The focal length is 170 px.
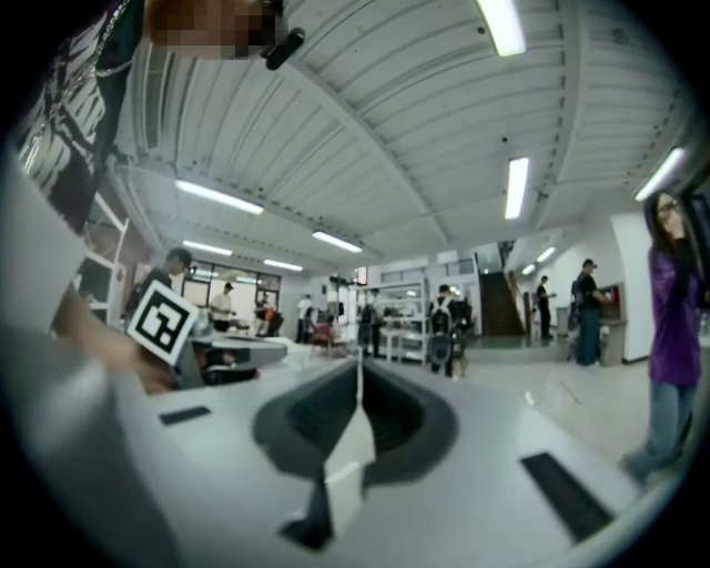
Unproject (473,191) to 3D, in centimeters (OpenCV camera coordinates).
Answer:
(170.8, -133.2, 207.8)

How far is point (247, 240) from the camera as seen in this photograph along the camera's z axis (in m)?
3.760

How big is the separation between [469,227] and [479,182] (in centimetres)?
150.8

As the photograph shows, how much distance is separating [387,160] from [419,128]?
1.564 ft

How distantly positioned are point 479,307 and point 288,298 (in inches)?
246.71

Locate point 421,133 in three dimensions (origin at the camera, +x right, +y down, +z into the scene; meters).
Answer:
(0.613, -1.492, 1.327)

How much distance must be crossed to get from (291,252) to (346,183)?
326.2 centimetres

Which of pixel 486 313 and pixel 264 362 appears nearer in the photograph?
pixel 264 362

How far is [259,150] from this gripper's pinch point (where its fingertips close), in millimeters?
2362

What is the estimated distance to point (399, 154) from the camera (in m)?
1.631

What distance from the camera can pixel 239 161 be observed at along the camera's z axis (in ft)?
5.050

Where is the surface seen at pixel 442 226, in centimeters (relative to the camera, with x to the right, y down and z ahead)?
(171.9, -110.0, 324.1)

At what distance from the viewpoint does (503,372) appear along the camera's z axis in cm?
217.5

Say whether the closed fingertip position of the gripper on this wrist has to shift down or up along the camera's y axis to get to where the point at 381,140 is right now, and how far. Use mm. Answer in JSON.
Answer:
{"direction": "up", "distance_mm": 1505}

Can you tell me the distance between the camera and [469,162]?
1.578m

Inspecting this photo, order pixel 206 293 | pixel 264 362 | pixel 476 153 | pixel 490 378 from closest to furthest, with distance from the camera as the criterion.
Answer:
pixel 264 362, pixel 476 153, pixel 490 378, pixel 206 293

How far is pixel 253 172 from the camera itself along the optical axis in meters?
1.766

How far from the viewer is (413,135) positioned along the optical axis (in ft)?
4.484

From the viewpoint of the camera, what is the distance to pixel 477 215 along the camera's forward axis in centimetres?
268.5

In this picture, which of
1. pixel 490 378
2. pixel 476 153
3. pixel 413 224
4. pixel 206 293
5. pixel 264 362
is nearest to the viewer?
pixel 264 362

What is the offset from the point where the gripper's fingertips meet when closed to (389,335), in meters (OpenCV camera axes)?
(0.593, 1.121, 3.154)

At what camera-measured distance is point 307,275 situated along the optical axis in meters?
5.778

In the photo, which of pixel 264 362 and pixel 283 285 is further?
pixel 283 285

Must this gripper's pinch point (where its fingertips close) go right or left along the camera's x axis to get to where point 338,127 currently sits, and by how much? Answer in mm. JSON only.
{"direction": "left", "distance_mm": 215}

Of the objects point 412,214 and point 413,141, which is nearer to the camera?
point 413,141

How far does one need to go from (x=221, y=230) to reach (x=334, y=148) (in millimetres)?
3407

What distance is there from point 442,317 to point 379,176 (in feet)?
7.435
